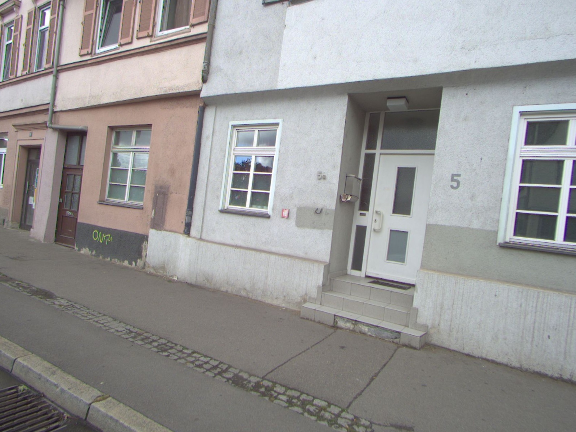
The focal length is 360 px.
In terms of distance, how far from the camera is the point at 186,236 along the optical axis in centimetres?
707

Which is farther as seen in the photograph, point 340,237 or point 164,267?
point 164,267

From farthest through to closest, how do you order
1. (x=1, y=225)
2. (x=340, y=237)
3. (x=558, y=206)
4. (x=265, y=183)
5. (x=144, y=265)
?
(x=1, y=225) → (x=144, y=265) → (x=265, y=183) → (x=340, y=237) → (x=558, y=206)

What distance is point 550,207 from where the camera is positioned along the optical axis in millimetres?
4397

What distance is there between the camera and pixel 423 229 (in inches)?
232

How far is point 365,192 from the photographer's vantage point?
22.5 ft

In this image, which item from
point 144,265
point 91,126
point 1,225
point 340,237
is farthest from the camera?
point 1,225

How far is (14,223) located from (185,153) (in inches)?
294

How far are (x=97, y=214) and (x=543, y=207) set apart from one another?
28.7 ft

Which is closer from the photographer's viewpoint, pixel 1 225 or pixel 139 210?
pixel 139 210

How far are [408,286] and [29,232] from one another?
35.7 feet

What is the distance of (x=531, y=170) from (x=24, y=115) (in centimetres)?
1288

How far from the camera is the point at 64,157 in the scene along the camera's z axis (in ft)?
31.9

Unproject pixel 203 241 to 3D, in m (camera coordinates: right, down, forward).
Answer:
(-1.68, 0.48, 6.93)

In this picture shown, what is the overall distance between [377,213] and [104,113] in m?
6.98

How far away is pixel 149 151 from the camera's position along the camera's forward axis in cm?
805

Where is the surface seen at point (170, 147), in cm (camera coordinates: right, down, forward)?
(-250, -139, 749)

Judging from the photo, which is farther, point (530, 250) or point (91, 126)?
point (91, 126)

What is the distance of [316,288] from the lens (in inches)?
218

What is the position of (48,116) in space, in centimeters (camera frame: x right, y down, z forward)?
(-673, -269, 979)

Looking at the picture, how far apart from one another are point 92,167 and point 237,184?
4259 millimetres

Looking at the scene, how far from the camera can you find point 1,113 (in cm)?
1140

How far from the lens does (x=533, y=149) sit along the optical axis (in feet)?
14.9
